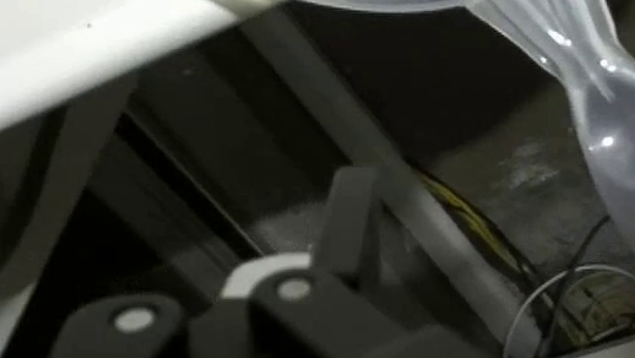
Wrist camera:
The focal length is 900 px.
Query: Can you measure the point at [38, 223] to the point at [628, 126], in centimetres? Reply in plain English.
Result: Around 83.9 cm, point to point.
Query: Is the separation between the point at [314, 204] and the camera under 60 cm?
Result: no
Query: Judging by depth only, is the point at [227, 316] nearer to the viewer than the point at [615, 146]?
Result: yes
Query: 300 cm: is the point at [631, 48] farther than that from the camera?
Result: no
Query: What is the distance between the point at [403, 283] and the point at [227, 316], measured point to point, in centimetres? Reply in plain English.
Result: About 142.0 cm apart.
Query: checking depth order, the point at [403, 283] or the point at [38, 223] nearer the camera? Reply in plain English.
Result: Looks like the point at [38, 223].
